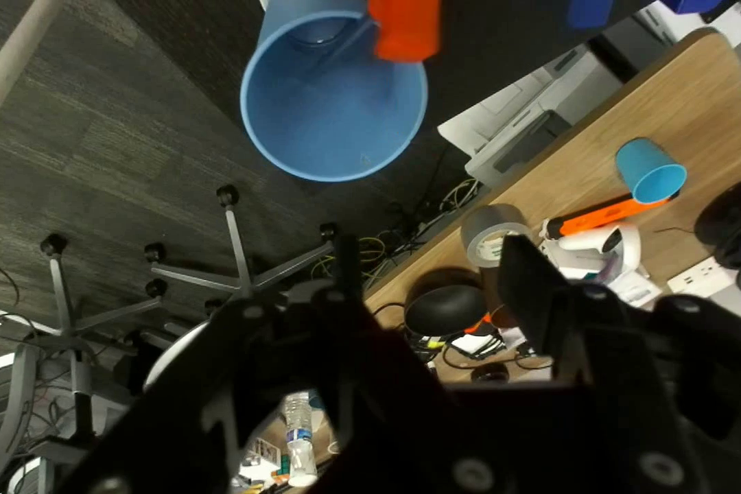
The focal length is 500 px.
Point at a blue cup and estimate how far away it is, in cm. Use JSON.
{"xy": [654, 175], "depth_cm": 77.3}
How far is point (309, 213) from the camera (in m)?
1.776
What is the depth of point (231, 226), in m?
1.644
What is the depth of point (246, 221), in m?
1.763
